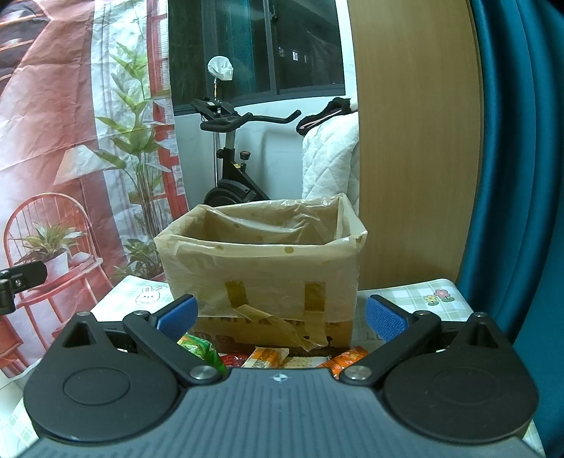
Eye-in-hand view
Operator: How much distance separates the camera from the spot at pixel x=362, y=286? Tell me briefly.
Robot: Around 79.4 centimetres.
Operator: Estimate the distance between the camera and the spot at pixel x=128, y=268. Tell me briefly.
Robot: Its depth is about 105.3 centimetres.
Operator: Let me know whether the spot at pixel x=250, y=318 is farther from the camera than 100 centimetres. (yes/no)
Robot: No
Operator: Camera distance of the spot at pixel x=106, y=274? Tell me briefly.
Robot: I'd estimate 96.4 centimetres.
Operator: For the log: distance between the spot at pixel x=499, y=289 and the spot at pixel x=128, y=268? Tell me briefly.
Robot: About 135.9 centimetres apart.
Operator: ok so the spot at pixel x=140, y=194 and the spot at pixel x=499, y=289, which one is further away from the camera in this shot
Tell me briefly.
Robot: Looks like the spot at pixel x=140, y=194.
Operator: Camera distance of the spot at pixel x=345, y=75? Tell me briefly.
Robot: Estimated at 109.8 centimetres.
Operator: Give an estimate of the distance between the spot at pixel x=106, y=274 and the spot at pixel x=345, y=75. Tell me briefly.
Robot: I get 145.0 centimetres.
